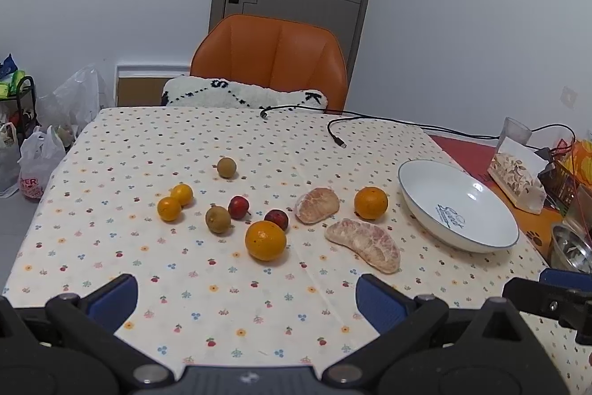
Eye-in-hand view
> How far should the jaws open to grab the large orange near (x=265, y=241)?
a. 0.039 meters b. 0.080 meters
a.
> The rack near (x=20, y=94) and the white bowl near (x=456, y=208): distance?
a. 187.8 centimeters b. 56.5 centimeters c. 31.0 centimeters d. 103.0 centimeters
a.
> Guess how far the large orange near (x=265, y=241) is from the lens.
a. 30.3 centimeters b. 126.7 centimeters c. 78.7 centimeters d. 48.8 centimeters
a.
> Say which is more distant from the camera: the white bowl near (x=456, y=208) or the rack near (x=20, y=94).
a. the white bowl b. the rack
b.
